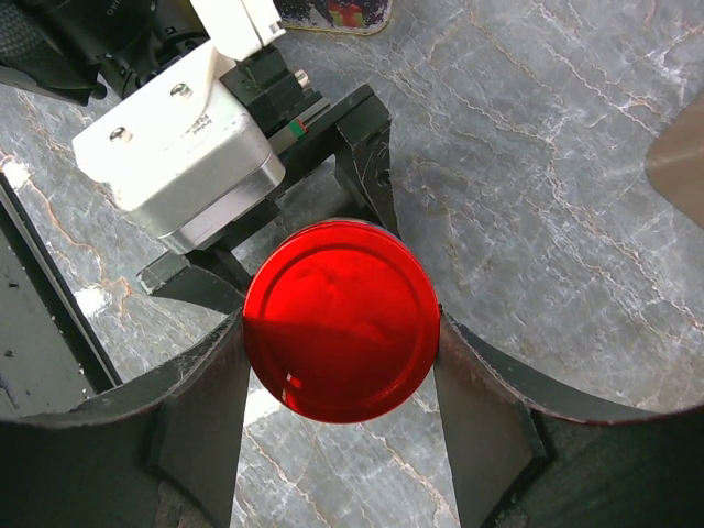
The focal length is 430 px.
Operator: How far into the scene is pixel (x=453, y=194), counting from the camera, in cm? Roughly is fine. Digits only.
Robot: 27
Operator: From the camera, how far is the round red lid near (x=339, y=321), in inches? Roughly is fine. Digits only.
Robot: 5
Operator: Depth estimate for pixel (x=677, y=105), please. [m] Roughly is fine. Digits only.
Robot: 0.25
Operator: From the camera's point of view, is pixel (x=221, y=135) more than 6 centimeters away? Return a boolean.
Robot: true
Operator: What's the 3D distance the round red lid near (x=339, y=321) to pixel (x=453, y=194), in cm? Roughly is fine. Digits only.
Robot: 16
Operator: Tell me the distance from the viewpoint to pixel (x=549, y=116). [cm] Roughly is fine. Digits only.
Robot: 26
